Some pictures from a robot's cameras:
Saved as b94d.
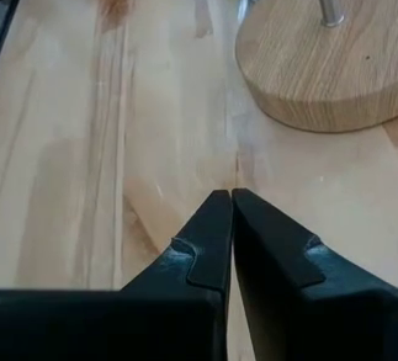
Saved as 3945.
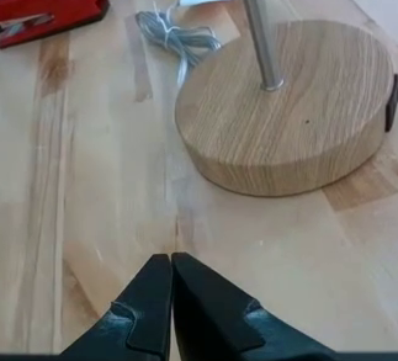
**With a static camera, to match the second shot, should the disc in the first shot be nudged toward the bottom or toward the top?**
toward the bottom

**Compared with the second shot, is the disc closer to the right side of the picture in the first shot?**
yes

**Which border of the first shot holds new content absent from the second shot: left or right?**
left

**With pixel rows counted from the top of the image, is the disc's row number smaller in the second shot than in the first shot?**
no

